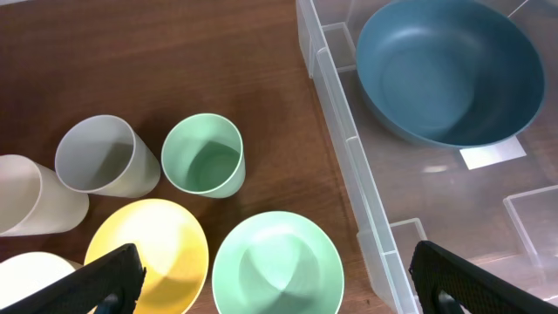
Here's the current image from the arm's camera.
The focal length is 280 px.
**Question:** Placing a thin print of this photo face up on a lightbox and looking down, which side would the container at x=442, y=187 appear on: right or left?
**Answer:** Right

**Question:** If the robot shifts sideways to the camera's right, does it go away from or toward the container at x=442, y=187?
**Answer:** Toward

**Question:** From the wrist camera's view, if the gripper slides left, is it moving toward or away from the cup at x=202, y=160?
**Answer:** Toward

